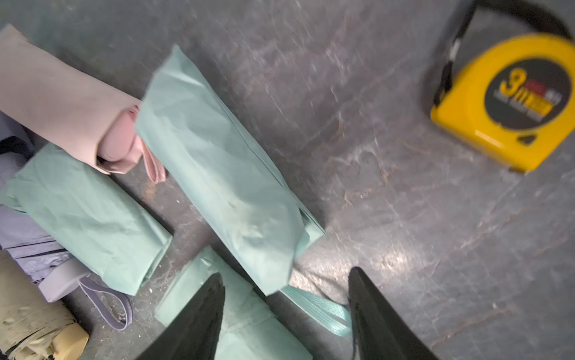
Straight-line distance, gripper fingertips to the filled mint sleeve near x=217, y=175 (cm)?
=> 7.9 centimetres
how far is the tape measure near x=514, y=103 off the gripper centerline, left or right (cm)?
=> Right 12.3 centimetres
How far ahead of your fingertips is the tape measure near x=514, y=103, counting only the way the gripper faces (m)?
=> 0.051 metres
